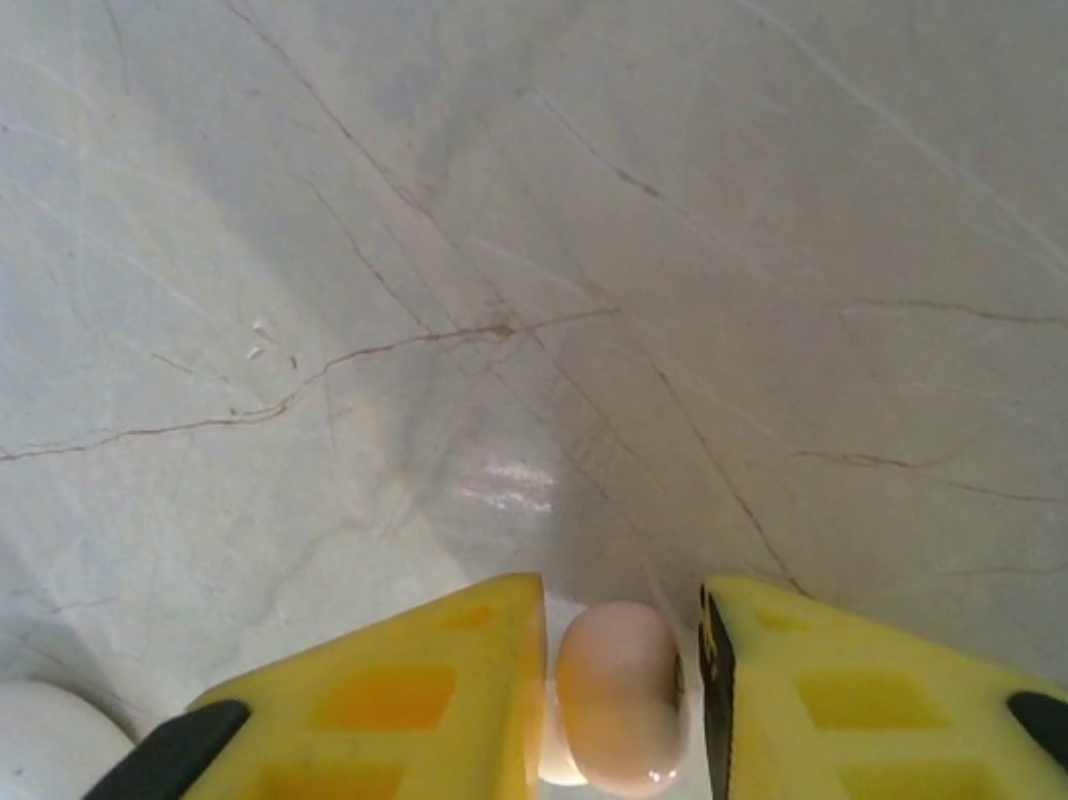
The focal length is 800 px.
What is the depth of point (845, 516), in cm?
8.4
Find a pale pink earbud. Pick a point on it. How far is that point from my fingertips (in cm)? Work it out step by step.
Where the fingertips would meet: pixel (622, 616), depth ≈ 9.3 cm
Pale pink earbud: pixel (620, 695), depth ≈ 8.8 cm
Ahead = object depth − fingertip depth = 8.8 − 9.3 = -0.5 cm
Right of the fingertips ≈ 0.0 cm
Down from the fingertips ≈ 0.7 cm
Distance = √(ahead² + right² + down²) = √((-0.5)² + 0.0² + 0.7²) = 0.9 cm
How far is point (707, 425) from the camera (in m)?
0.086
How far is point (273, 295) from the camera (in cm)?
10.1
